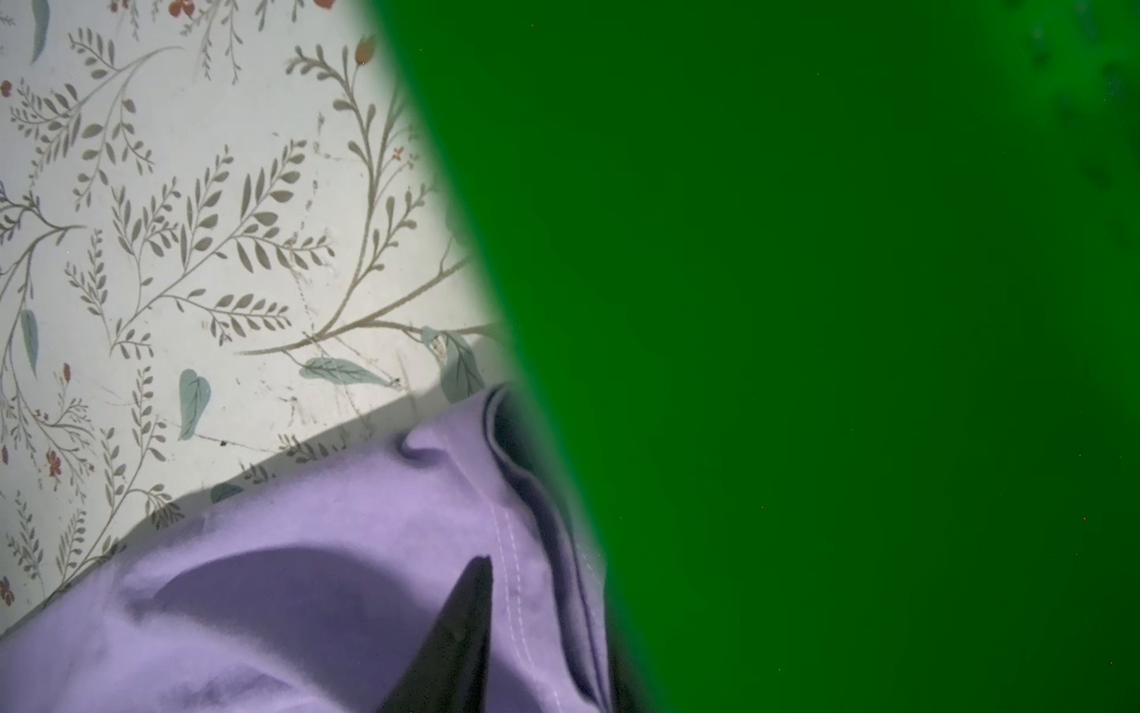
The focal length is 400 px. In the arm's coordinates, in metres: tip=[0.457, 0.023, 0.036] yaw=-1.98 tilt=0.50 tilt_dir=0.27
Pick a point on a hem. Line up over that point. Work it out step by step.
Hem: at (512, 556)
Where the gripper would land: (570, 530)
Gap right in the image ~ -0.017 m
Gap up in the image ~ -0.009 m
Image right, in the arm's axes = (cos(yaw), sin(yaw)) = (cos(-1.98), sin(-1.98)) = (-0.398, -0.917)
Image up, in the arm's axes = (-sin(yaw), cos(yaw)) = (0.917, -0.398)
Move = gap right * image right + gap up * image up = -0.017 * (-0.398, -0.917) + (-0.009) * (0.917, -0.398) = (-0.001, 0.019) m
Target = tip + move = (0.457, 0.023) + (-0.001, 0.019) = (0.456, 0.042) m
Length of the move = sqrt((-0.001)**2 + 0.019**2) = 0.019 m
Lined up before the move (within 0.02 m)? 0.019 < 0.02, so yes
